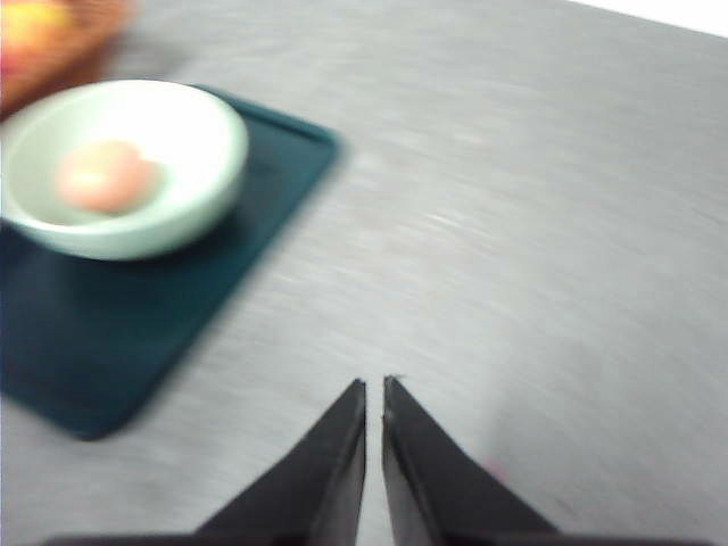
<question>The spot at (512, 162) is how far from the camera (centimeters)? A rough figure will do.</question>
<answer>roughly 41 centimeters</answer>
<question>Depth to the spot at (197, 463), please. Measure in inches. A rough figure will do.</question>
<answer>roughly 10 inches</answer>
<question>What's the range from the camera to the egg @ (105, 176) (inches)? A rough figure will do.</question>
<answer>roughly 13 inches</answer>
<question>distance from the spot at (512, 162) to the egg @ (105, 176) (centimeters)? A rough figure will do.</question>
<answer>roughly 29 centimeters</answer>
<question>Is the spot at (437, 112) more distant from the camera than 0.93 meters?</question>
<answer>no</answer>
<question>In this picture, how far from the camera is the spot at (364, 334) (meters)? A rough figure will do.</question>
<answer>roughly 0.31 meters</answer>
